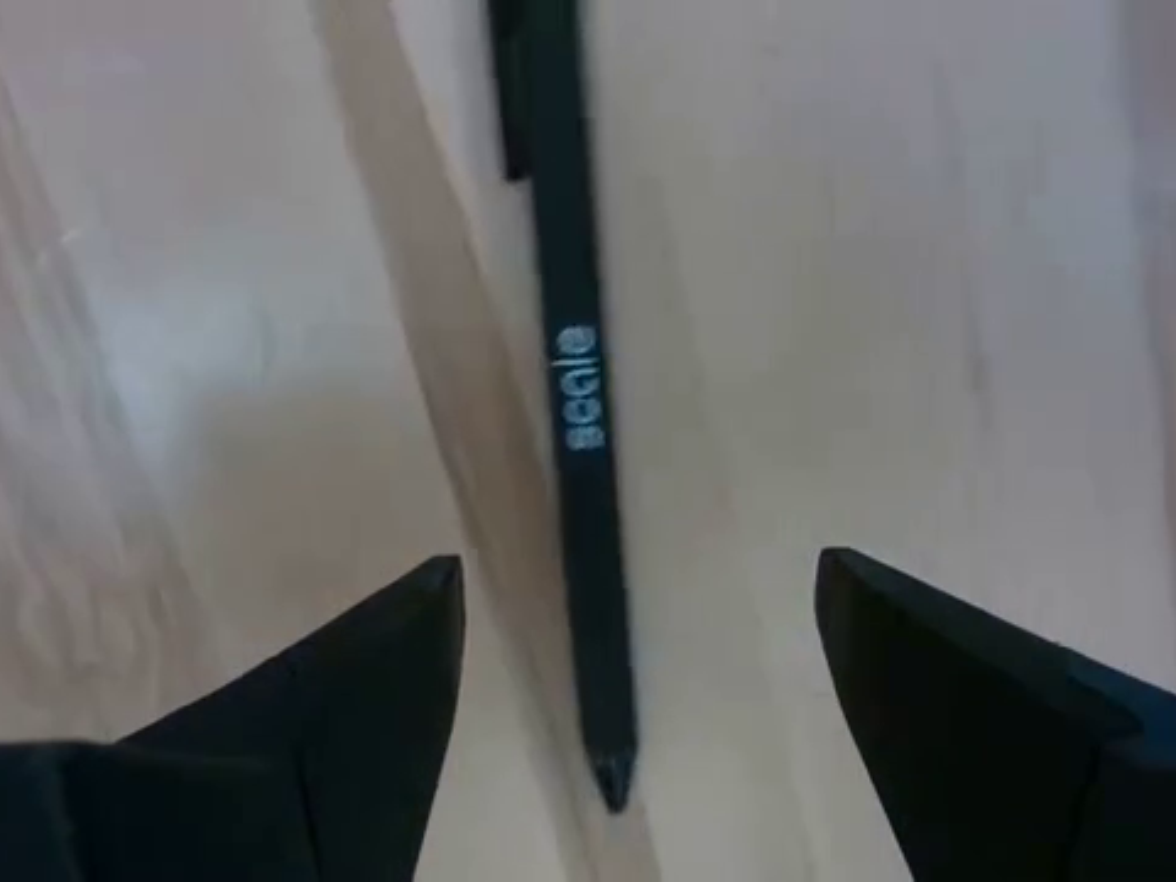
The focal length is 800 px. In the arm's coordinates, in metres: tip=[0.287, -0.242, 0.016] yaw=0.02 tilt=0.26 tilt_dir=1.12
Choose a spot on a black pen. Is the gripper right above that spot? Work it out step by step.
Black pen: at (576, 403)
Going straight down, the gripper lands at: (615, 557)
Offset right in the picture ≈ -0.006 m
Offset up in the picture ≈ 0.024 m
Picture right, in the arm's axes = (cos(yaw), sin(yaw)) = (cos(0.02), sin(0.02)) = (1.000, 0.020)
Picture up, in the arm's axes = (-sin(yaw), cos(yaw)) = (-0.020, 1.000)
Move = offset right × picture right + offset up × picture up = -0.006 × (1.000, 0.020) + 0.024 × (-0.020, 1.000) = (-0.006, 0.024) m
New position = tip + move = (0.287, -0.242) + (-0.006, 0.024) = (0.281, -0.218) m
Distance to move = √((-0.006)² + 0.024²) = 0.025 m
Lined up (within 0.02 m)? 0.025 ≥ 0.02, so no
